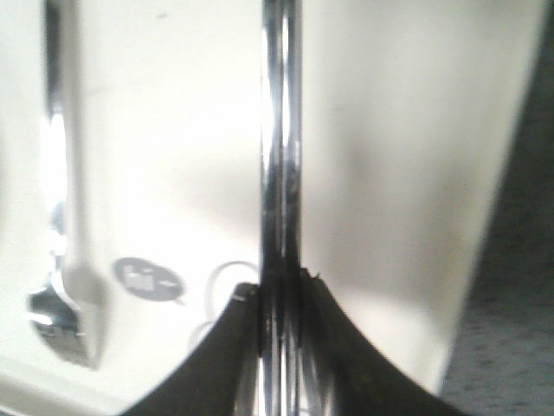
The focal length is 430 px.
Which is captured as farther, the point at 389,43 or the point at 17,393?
the point at 17,393

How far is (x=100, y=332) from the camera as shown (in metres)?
0.190

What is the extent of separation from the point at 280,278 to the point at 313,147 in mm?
56

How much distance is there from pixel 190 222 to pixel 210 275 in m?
0.023

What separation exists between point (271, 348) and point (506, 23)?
112 mm

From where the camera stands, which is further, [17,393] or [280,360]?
[17,393]

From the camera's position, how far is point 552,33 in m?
0.124

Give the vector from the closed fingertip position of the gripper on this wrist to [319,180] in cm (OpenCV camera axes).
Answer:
(1.3, -3.8, 3.3)

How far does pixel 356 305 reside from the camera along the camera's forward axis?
158 millimetres

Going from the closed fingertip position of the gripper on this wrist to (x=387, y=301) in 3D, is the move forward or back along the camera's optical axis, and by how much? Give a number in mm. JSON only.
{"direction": "forward", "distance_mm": 38}

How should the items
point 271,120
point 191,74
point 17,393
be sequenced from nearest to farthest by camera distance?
point 271,120
point 191,74
point 17,393

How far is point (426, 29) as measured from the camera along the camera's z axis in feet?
0.427

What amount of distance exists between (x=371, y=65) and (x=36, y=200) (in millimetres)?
144

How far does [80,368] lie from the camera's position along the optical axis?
0.200m

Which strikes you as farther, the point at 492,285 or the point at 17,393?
the point at 17,393

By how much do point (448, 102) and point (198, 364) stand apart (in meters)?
0.107

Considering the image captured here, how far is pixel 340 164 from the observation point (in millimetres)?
147

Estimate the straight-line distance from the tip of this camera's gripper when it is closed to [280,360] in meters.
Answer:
0.012

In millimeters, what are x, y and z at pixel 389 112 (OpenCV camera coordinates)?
(37, -28, 139)

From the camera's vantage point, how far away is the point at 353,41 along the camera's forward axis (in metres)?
0.136

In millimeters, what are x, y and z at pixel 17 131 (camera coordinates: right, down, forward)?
(-103, -27, 173)

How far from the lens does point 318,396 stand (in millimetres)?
86

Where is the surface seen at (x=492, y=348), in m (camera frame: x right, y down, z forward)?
(0.077, 0.053, 0.152)

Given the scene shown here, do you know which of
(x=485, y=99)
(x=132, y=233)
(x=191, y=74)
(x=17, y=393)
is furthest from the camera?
(x=17, y=393)

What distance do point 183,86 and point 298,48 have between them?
2.60 inches

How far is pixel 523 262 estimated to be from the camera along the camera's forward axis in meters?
0.142

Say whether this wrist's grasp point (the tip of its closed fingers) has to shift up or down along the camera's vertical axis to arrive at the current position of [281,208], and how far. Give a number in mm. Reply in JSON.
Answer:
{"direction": "up", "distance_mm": 29}
